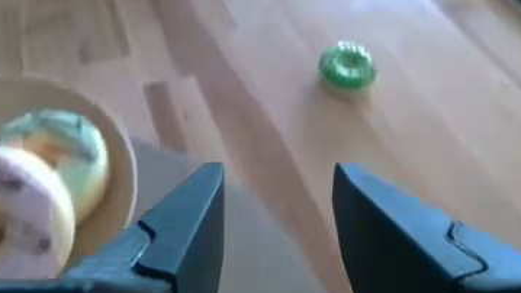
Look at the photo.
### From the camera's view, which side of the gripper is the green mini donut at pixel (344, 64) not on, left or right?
left

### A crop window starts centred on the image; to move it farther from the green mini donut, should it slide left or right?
left

